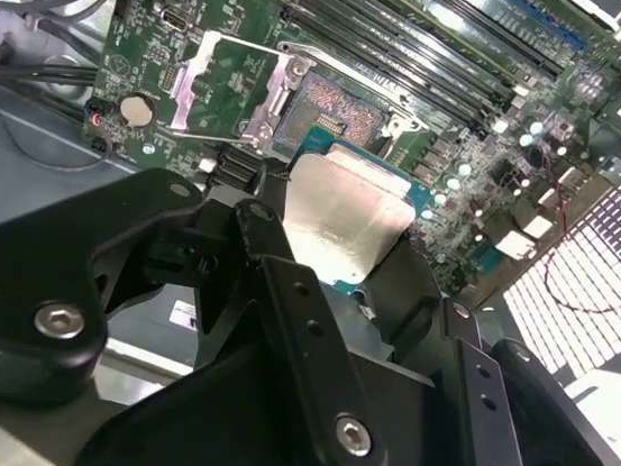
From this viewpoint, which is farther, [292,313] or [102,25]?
[102,25]

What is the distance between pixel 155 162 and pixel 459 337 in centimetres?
26.0

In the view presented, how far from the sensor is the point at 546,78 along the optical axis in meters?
0.269

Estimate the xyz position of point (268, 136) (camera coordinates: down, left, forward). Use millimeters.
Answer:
(-63, 27, 290)

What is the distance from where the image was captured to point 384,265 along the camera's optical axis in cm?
15.3

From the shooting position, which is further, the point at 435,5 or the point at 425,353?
the point at 435,5

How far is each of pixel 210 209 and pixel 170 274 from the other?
0.065 ft

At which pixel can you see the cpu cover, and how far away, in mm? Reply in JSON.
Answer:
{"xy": [226, 92], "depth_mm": 281}

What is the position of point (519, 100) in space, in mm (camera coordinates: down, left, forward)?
(-81, -127, 272)

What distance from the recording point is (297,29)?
259mm

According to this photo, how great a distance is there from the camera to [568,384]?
0.784 feet

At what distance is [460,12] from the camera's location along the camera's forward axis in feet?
0.812

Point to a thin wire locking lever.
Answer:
(357, 78)

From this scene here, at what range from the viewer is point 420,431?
77 millimetres

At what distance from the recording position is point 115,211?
85mm

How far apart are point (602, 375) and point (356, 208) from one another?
175 millimetres

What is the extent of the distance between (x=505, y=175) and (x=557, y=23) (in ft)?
0.316

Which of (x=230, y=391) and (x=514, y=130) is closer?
(x=230, y=391)

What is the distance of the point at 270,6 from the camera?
25.3cm
